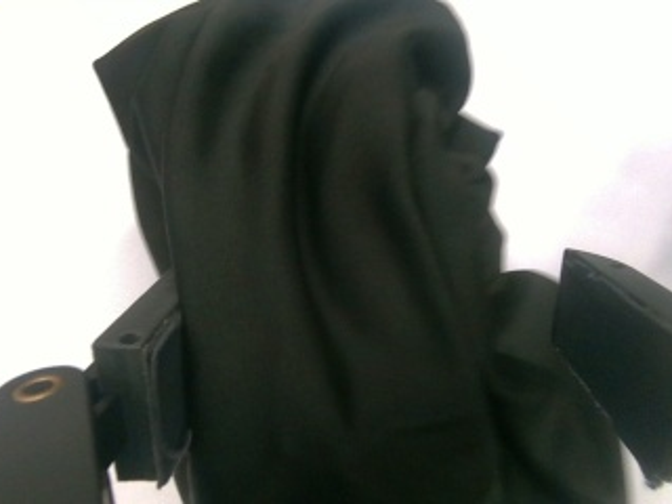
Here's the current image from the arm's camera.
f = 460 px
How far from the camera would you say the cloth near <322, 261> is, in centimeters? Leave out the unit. 7.6
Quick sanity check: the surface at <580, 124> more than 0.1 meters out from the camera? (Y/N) Y
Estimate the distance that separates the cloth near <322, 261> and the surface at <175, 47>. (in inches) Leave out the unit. 2.1
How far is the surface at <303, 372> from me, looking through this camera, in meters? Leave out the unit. 0.072
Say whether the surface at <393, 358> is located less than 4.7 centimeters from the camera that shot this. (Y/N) N
